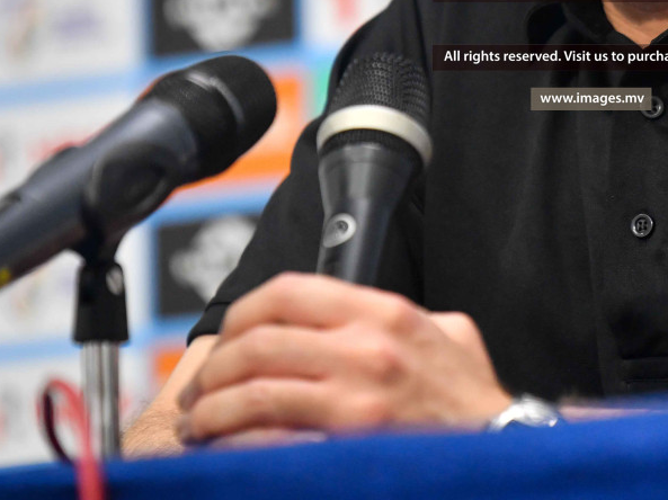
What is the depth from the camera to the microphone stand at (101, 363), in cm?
300.3
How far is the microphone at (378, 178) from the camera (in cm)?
302.1
